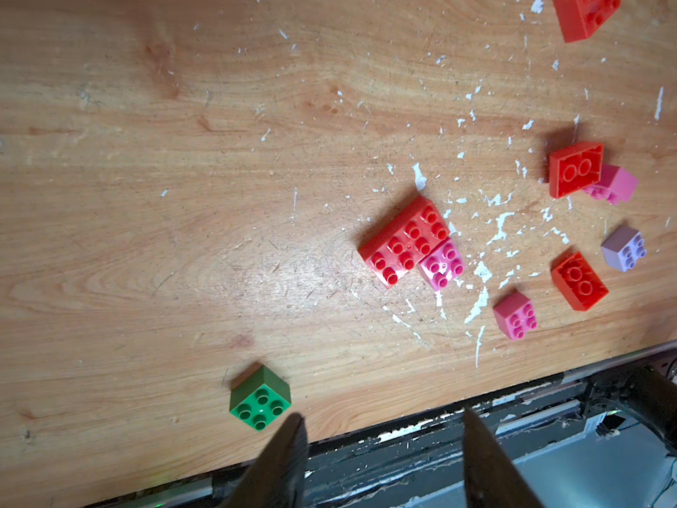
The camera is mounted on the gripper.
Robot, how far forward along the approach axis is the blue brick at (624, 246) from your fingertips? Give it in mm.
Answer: 226 mm.
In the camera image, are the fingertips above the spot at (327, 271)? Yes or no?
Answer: No.
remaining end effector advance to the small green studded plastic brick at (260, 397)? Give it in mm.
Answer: 95 mm.
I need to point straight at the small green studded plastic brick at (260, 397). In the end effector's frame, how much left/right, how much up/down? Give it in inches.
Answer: 3.4 in to the left and 4.1 in down.
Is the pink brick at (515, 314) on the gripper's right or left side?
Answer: Right.
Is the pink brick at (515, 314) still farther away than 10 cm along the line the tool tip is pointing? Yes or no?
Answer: Yes.
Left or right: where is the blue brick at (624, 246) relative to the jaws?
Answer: Right.
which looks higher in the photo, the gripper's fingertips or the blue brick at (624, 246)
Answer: The blue brick at (624, 246).
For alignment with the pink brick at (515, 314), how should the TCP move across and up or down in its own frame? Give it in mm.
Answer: 129 mm to the right and 96 mm down.
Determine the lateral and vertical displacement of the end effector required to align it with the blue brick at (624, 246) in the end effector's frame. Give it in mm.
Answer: 251 mm to the right and 54 mm down.
